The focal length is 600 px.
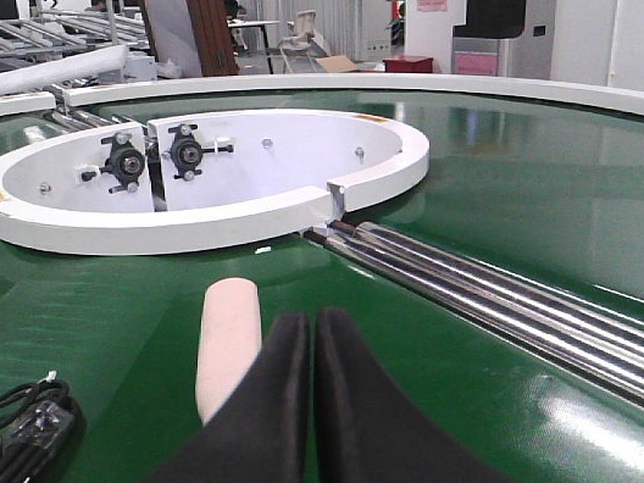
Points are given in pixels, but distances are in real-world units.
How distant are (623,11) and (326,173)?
2.875m

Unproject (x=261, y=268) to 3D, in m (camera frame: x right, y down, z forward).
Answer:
(-0.059, 0.027, 0.589)

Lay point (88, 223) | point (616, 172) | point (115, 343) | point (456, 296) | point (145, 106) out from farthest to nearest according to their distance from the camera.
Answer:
1. point (145, 106)
2. point (616, 172)
3. point (88, 223)
4. point (456, 296)
5. point (115, 343)

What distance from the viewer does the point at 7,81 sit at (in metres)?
1.805

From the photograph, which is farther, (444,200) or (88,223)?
(444,200)

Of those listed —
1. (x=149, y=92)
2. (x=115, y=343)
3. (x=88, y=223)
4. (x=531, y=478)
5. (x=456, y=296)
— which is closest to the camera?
(x=531, y=478)

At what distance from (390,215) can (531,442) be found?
0.393m

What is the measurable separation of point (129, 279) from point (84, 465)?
0.778 feet

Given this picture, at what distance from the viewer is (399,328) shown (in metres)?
0.480

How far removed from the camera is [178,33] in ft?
6.989

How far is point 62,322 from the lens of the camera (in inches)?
19.93

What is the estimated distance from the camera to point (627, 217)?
68.2 cm

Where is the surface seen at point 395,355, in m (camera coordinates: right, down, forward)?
(0.054, 0.083, 0.447)

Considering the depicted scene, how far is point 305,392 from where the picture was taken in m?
0.099

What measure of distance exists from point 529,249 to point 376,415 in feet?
1.880

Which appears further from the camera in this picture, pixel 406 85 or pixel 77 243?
pixel 406 85

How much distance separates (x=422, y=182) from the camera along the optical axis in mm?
838

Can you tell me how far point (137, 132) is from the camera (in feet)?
3.470

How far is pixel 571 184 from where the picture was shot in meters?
0.797

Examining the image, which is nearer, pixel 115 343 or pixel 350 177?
pixel 115 343

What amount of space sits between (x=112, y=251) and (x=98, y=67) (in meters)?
1.471

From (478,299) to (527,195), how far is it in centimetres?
29.5

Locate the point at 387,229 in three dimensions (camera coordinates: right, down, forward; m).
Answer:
(0.073, -0.013, 0.678)
